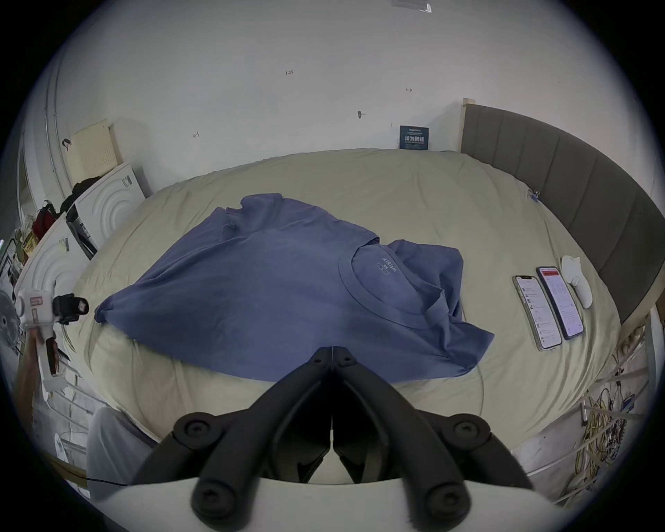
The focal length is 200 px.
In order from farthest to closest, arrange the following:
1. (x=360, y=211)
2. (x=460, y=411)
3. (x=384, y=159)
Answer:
(x=384, y=159)
(x=360, y=211)
(x=460, y=411)

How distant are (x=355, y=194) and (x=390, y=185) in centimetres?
11.3

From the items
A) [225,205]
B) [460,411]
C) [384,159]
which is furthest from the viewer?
[384,159]

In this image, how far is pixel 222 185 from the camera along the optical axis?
0.67 m

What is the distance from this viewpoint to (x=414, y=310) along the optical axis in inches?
8.53

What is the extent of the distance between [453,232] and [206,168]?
137.6 cm

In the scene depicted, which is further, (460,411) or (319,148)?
(319,148)

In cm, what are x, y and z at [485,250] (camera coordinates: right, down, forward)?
(28.9, -3.1, 29.9)

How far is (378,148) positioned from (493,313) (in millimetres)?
979

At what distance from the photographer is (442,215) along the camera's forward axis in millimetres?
378

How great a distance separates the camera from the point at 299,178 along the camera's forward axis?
59.0cm

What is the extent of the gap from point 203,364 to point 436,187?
2.073 feet

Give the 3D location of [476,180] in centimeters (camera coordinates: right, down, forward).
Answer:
(47.3, -28.1, 49.4)

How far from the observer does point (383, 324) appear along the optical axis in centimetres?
21.3

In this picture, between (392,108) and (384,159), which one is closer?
(384,159)

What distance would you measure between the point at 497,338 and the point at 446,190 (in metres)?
0.41

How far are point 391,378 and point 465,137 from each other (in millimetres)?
1168

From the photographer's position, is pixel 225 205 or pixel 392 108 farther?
pixel 392 108

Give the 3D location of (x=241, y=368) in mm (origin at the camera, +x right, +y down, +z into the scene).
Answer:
(-108, 119, 195)

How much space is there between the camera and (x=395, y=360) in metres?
0.18

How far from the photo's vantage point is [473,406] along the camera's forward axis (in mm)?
144

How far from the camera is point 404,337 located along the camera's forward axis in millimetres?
200

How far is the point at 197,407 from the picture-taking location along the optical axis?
0.538ft
